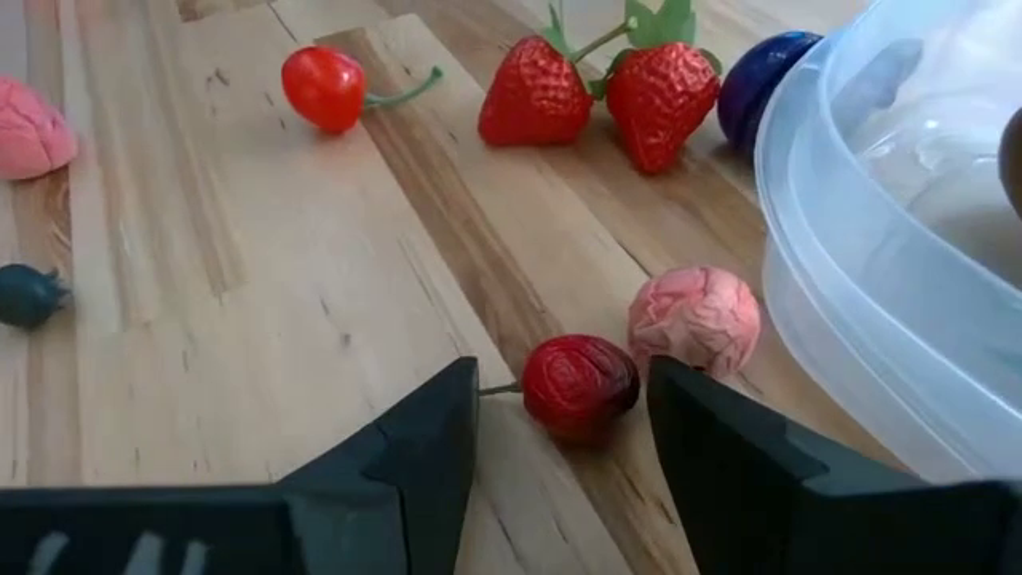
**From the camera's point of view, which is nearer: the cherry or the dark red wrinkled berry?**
The dark red wrinkled berry is closest.

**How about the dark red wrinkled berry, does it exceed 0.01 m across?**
yes

